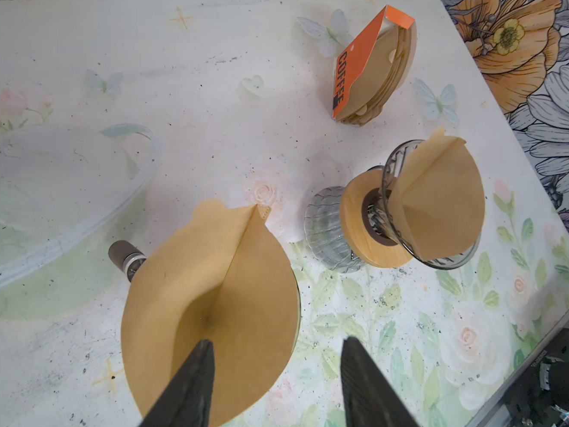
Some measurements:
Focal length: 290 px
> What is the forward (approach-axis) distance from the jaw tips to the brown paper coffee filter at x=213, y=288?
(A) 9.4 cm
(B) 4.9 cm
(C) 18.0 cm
A
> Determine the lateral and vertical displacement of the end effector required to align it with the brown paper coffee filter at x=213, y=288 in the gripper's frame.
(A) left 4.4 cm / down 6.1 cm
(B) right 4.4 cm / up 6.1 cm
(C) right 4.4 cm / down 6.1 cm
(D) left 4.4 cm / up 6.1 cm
A
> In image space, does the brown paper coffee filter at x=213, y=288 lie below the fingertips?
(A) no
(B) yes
A
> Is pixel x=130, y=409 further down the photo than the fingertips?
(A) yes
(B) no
A
